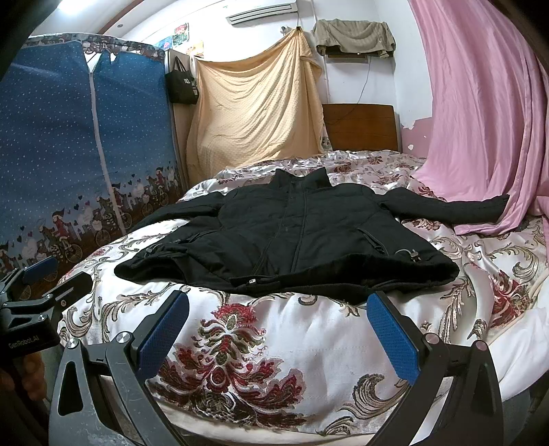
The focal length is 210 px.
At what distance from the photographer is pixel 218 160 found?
5.076ft

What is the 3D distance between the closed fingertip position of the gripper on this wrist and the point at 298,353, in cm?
7.2

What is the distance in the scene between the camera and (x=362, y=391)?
4.81 inches

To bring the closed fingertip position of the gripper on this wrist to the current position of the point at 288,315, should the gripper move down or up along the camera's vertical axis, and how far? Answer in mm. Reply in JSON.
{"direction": "down", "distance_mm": 42}

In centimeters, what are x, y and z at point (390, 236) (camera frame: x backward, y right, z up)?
(-32.9, 19.9, -0.7)

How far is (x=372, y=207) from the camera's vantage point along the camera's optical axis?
525 mm

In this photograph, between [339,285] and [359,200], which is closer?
[339,285]

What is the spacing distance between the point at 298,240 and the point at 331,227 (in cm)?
8.4

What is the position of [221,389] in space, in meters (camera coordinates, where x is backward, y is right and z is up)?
(-0.142, -0.047, -0.137)

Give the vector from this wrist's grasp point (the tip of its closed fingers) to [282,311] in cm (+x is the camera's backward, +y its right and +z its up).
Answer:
(-6.6, 0.5, -4.0)

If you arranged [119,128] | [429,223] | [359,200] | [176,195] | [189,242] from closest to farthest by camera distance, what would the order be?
1. [189,242]
2. [429,223]
3. [359,200]
4. [119,128]
5. [176,195]

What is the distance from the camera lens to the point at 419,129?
126.9cm

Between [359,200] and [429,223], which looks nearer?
[429,223]

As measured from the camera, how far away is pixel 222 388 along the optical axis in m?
0.143

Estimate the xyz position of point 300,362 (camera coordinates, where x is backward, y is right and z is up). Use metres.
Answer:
(-0.149, 0.020, -0.107)

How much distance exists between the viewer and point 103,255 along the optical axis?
0.339 m

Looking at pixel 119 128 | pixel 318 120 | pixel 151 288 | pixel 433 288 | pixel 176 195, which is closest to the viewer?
pixel 433 288

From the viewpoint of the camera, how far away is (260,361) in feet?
0.513

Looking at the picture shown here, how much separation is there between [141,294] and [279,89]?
1.889m

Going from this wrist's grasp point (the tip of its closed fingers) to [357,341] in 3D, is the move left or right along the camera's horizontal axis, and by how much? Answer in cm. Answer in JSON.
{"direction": "right", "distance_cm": 6.7}

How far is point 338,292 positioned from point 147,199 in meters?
1.291

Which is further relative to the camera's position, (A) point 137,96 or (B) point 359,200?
(A) point 137,96

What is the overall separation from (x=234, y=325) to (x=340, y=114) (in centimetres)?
206.1

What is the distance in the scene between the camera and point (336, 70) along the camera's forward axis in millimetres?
1588

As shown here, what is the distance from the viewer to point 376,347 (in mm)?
141

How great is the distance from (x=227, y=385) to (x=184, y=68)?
2127 mm

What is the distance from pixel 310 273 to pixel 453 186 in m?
0.826
